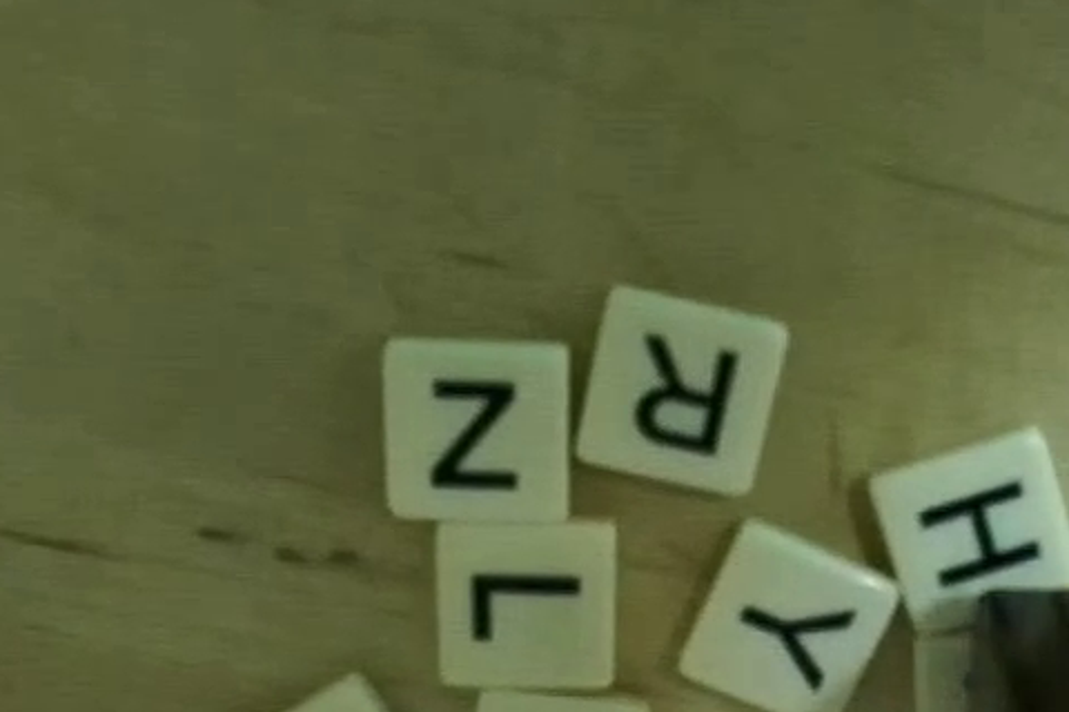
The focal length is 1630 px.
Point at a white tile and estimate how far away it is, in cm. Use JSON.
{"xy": [691, 359], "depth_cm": 16.5}
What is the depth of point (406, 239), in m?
0.165
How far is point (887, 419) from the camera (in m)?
0.172
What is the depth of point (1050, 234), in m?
0.166
